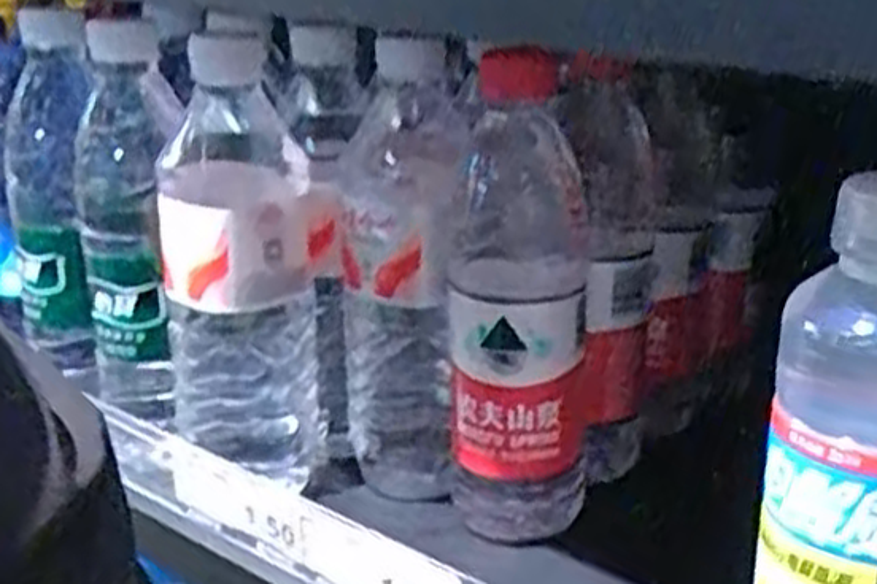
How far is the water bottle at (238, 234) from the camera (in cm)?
52.9
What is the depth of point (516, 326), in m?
0.475
